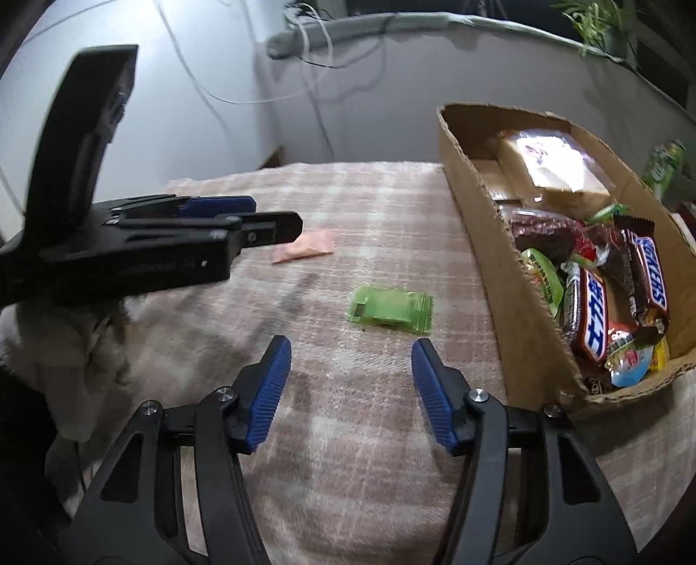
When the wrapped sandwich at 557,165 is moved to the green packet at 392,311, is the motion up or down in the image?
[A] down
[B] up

A

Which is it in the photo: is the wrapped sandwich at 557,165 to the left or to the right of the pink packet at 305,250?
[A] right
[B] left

A

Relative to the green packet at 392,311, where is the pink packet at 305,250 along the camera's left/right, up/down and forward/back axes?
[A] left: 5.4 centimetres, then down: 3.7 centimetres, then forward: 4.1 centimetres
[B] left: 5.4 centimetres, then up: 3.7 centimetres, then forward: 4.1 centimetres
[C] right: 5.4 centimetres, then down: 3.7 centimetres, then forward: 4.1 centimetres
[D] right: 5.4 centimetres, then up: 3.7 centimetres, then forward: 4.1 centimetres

B

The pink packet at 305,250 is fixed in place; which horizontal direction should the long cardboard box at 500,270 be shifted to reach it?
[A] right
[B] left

B

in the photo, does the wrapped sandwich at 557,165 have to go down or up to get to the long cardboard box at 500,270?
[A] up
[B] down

B

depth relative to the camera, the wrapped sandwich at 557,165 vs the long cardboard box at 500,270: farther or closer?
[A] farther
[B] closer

A

